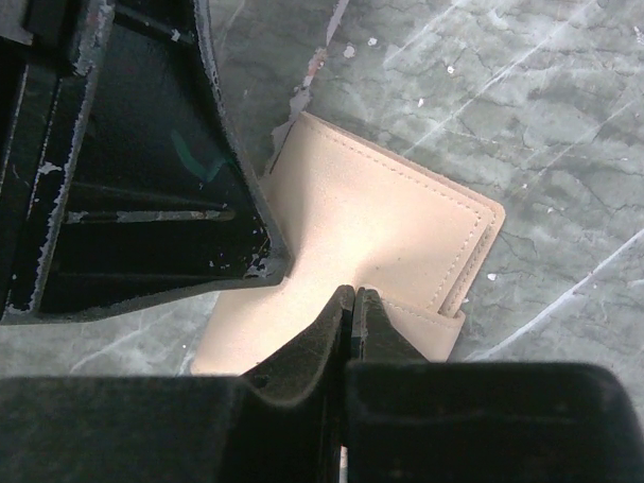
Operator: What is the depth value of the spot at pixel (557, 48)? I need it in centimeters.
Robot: 14.9
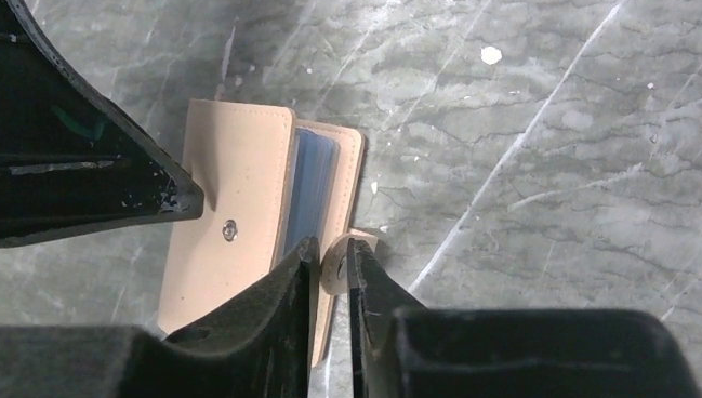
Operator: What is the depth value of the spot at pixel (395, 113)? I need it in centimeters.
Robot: 19.2
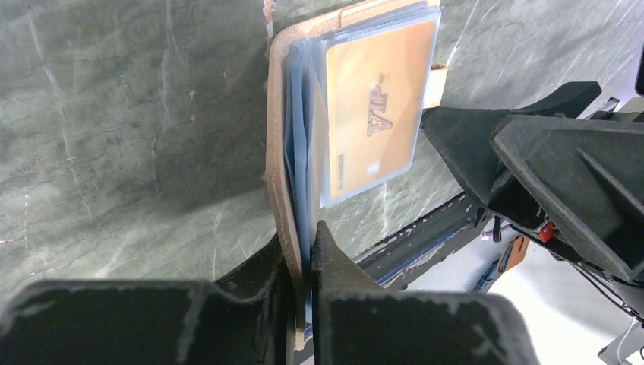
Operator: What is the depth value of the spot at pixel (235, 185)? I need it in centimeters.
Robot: 14.8
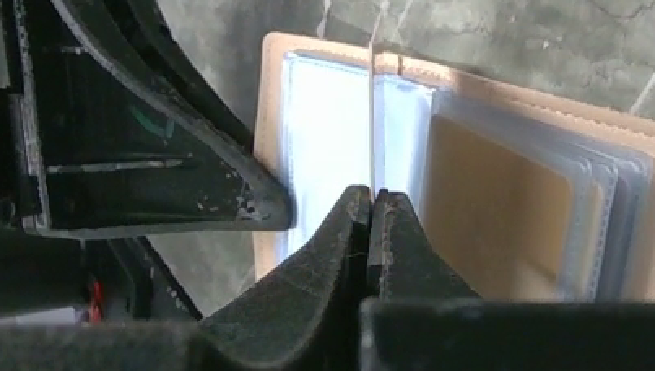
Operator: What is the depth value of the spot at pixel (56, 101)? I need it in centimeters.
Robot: 23.8
